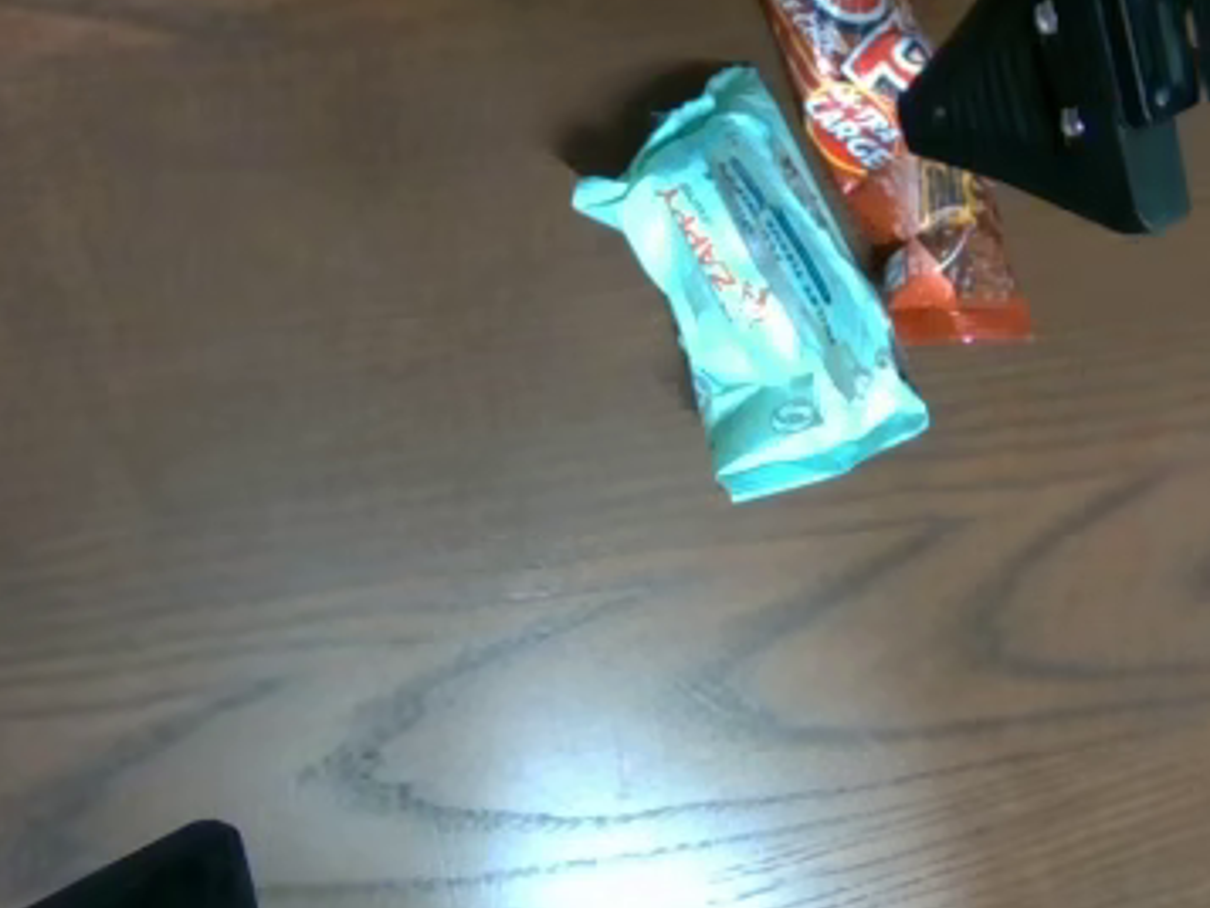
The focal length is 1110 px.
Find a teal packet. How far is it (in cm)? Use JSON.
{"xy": [716, 208], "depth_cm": 30.2}
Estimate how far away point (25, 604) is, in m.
0.307
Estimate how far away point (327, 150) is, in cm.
31.5
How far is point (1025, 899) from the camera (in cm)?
40.3
